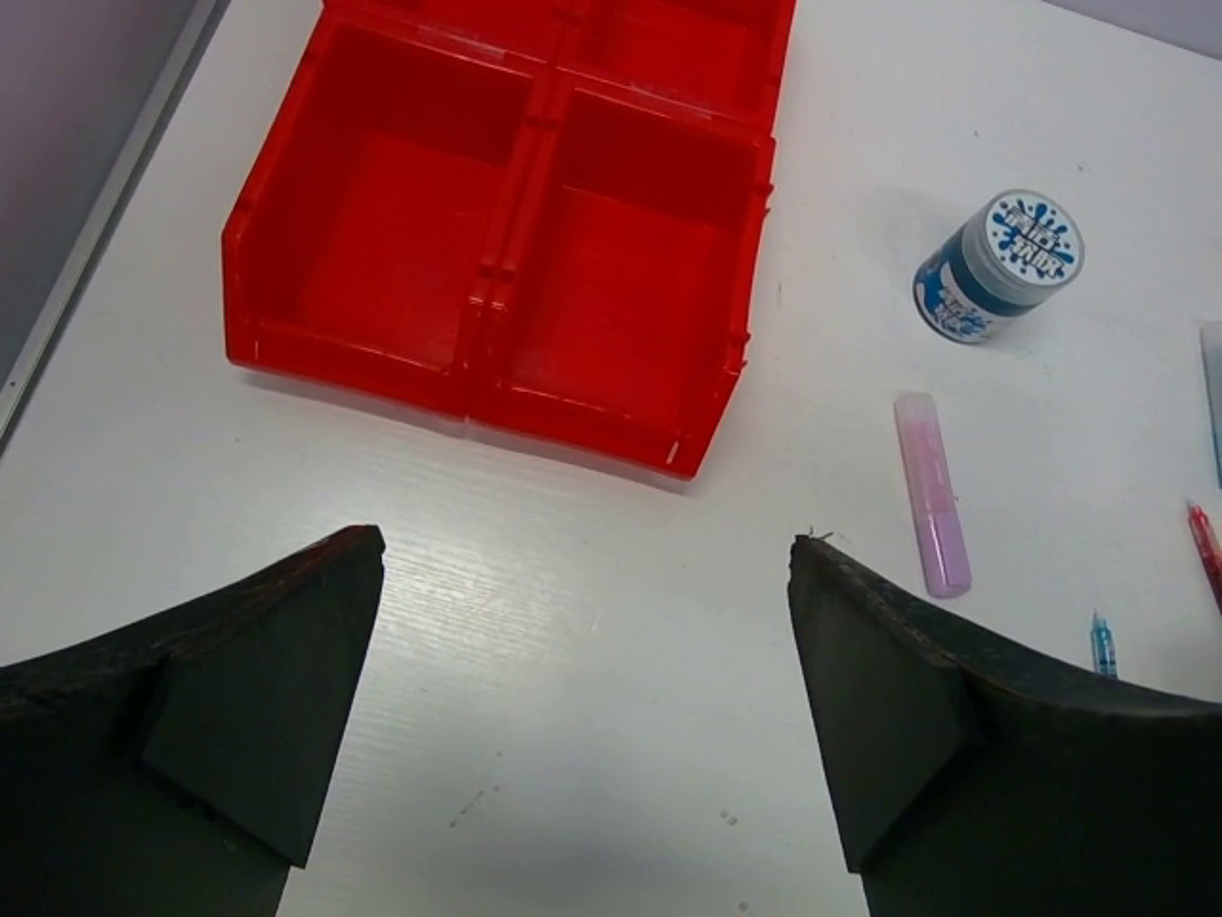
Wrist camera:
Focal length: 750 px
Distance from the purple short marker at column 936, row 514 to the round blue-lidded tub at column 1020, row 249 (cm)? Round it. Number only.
15
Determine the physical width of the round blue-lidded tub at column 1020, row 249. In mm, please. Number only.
60
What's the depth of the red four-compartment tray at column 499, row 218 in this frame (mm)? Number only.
348
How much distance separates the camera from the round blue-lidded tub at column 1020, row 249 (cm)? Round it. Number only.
41
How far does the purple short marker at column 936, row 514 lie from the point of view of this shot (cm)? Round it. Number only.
42
